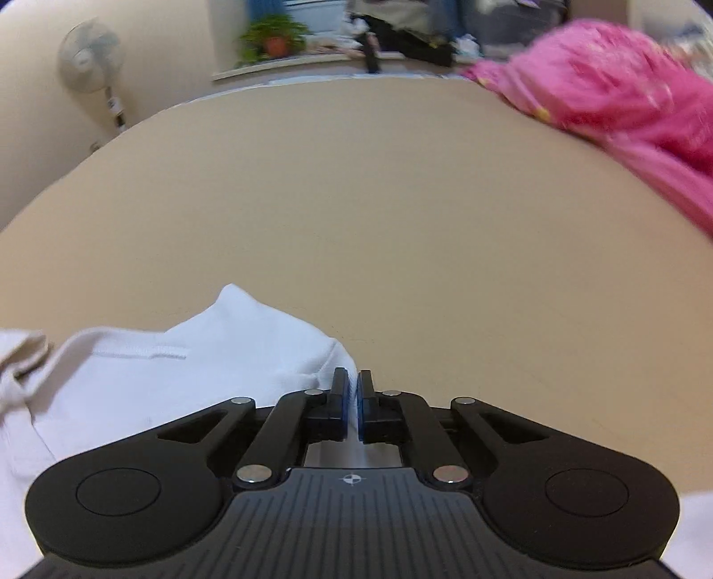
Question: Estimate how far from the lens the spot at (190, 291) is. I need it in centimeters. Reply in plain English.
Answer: The spot at (190, 291) sits 24.7 cm from the camera.

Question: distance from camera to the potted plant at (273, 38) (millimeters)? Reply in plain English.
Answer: From where the picture was taken, the potted plant at (273, 38) is about 1620 mm away.

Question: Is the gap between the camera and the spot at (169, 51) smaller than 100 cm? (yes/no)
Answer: No

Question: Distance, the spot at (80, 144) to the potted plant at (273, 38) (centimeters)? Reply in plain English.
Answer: The distance separating the spot at (80, 144) and the potted plant at (273, 38) is roughly 136.8 cm.

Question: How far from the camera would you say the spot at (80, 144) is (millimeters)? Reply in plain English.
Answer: Measured from the camera, the spot at (80, 144) is 1388 mm away.

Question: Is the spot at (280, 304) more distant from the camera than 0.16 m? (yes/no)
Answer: Yes

